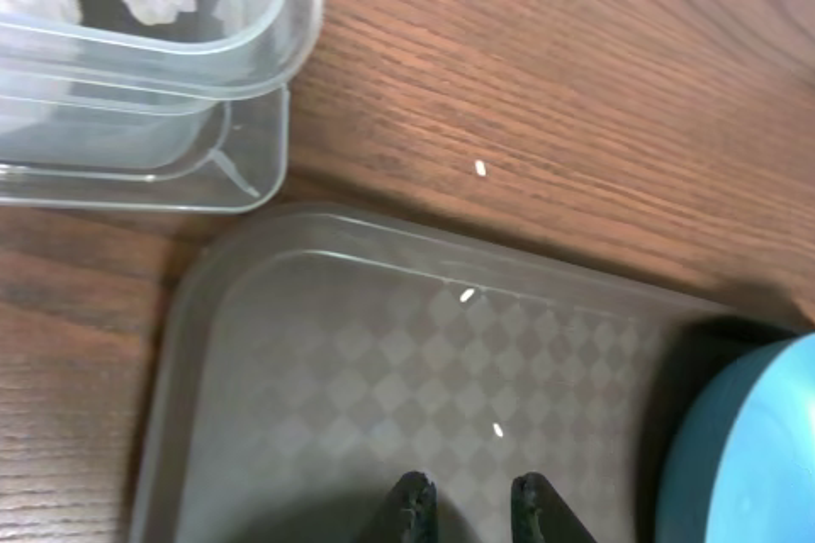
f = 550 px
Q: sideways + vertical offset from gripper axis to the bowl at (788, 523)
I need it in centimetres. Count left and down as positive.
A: -19.8, 19.8
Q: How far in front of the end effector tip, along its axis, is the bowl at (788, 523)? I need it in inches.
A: 6.9
